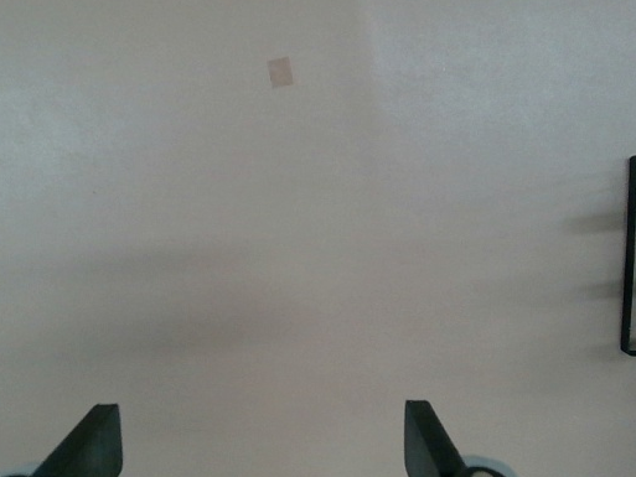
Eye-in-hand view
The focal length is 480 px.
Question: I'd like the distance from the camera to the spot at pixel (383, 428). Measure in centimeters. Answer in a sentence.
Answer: The z-distance from the camera to the spot at pixel (383, 428) is 58 cm.

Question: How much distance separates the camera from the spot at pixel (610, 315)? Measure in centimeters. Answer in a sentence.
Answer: Along the camera's viewing axis, the spot at pixel (610, 315) is 56 cm out.

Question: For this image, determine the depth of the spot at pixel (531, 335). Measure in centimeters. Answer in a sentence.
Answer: The range from the camera to the spot at pixel (531, 335) is 57 cm.

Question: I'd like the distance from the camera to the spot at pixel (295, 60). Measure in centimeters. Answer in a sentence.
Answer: By my estimate, the spot at pixel (295, 60) is 51 cm from the camera.

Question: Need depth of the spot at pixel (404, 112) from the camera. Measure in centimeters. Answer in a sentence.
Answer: The distance between the camera and the spot at pixel (404, 112) comes out to 52 cm.

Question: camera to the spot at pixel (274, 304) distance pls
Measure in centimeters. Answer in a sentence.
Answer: In this image, the depth of the spot at pixel (274, 304) is roughly 56 cm.

